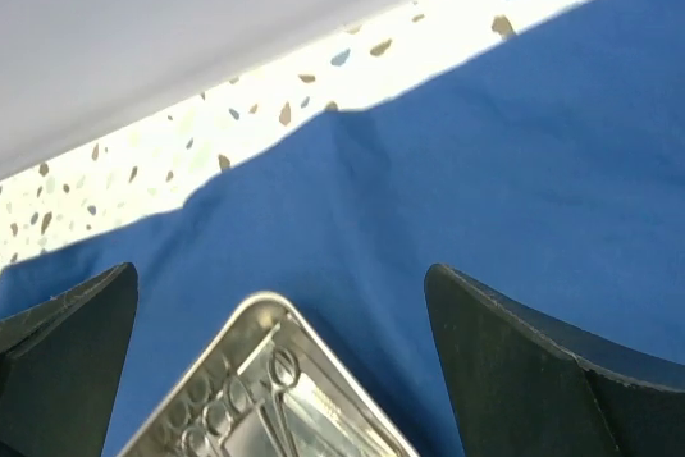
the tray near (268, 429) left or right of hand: left
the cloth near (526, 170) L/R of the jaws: right
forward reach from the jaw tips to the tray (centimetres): 2.4
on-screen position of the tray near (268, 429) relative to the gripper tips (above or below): below
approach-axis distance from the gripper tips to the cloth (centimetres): 11.6
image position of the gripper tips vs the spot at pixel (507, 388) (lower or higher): higher
